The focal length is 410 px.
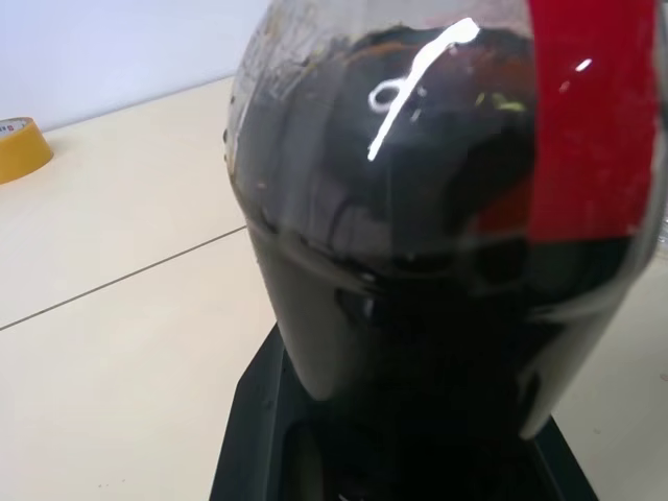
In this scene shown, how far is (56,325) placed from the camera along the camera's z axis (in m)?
0.22

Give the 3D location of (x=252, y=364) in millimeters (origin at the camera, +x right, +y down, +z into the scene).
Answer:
(-14, 19, 70)

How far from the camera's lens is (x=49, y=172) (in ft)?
1.29

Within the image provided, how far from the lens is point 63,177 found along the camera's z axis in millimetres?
380

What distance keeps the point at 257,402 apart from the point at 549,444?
0.05m

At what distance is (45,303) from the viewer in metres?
0.23

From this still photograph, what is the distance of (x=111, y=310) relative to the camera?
222 mm

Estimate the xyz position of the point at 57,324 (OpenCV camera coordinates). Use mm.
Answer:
(-148, 38, 218)

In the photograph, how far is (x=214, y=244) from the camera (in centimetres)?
25.6

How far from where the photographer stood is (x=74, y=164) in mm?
401

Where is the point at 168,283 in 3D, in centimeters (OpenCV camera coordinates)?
(-9.4, 1.7, 23.3)

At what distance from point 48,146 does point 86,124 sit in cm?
8.4

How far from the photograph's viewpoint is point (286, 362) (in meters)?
0.07

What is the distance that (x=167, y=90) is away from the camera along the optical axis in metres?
0.54
